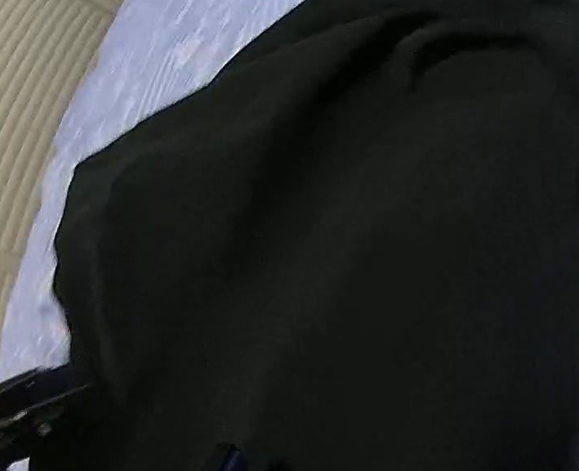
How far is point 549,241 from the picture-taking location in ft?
0.38

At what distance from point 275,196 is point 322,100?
37 mm

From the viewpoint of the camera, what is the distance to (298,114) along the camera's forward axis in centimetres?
17.1

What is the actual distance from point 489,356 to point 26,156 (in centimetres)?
145.0

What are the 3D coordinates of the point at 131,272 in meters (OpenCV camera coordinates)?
(-0.061, 0.013, 0.186)

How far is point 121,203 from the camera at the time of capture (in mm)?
190

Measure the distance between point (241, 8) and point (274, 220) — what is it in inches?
8.71

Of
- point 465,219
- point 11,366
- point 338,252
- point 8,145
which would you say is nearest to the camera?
point 465,219

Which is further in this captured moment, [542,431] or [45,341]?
[45,341]

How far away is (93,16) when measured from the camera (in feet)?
4.83

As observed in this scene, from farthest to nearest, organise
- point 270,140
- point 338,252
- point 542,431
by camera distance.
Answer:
point 270,140 > point 338,252 > point 542,431

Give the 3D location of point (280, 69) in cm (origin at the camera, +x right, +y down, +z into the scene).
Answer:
(-0.5, -6.2, 18.2)

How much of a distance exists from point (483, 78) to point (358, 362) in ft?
0.30

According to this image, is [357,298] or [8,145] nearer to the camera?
[357,298]

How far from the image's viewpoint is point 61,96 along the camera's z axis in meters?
1.38

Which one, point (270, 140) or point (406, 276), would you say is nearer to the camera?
point (406, 276)

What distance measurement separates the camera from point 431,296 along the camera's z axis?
4.85 inches

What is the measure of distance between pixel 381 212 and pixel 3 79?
1505 millimetres

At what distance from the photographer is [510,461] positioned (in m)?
0.10

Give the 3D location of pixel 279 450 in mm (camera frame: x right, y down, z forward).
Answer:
(-4, 61, 135)

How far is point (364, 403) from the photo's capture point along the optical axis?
12.7cm

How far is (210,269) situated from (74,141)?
525mm

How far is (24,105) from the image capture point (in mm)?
1299
